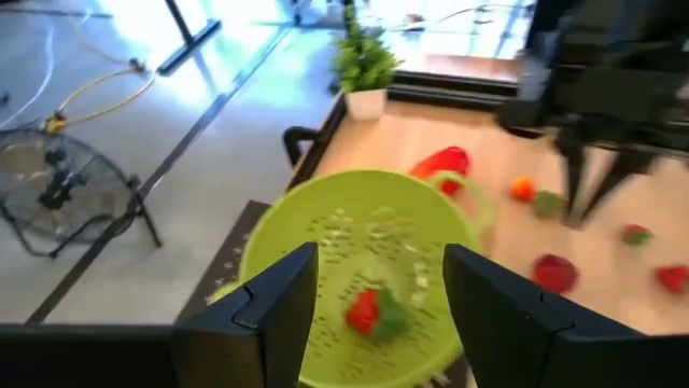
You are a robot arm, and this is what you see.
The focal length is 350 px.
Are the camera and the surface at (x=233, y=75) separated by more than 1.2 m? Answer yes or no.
Yes.

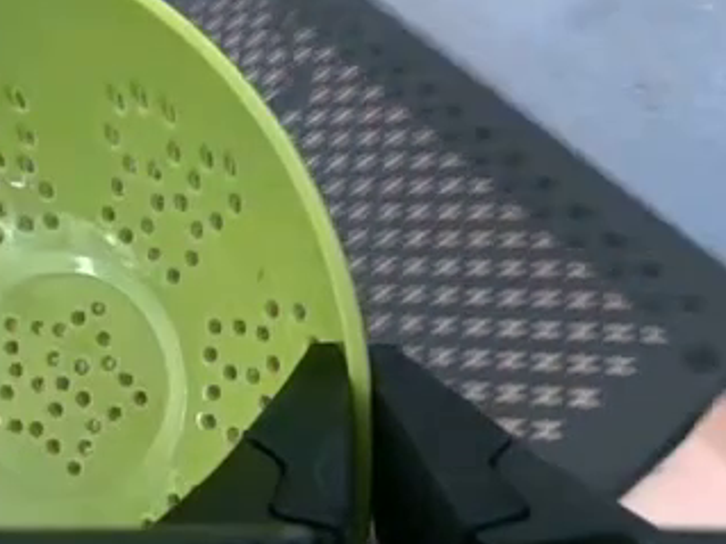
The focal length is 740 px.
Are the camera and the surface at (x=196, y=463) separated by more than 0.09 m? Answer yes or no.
Yes.

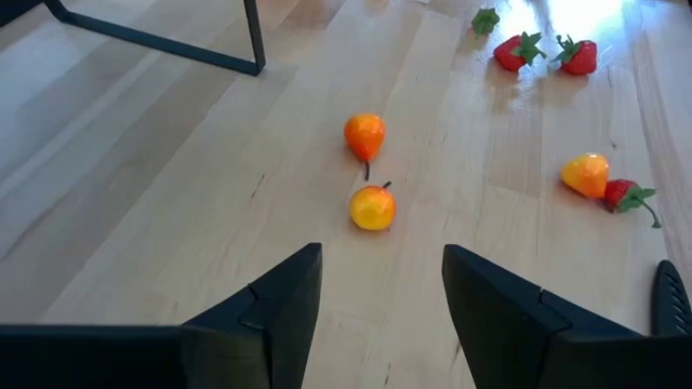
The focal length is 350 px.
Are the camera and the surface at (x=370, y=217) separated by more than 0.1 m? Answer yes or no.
Yes.

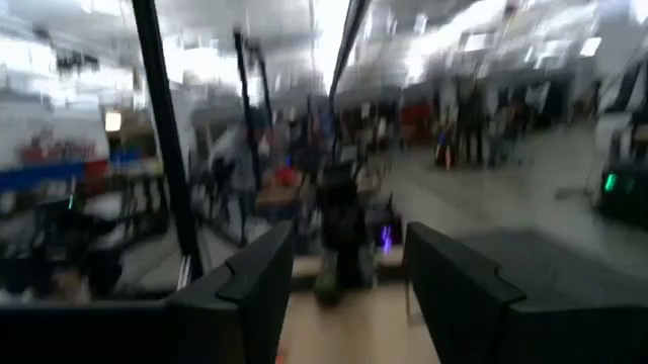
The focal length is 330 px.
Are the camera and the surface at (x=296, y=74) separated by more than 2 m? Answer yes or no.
Yes.

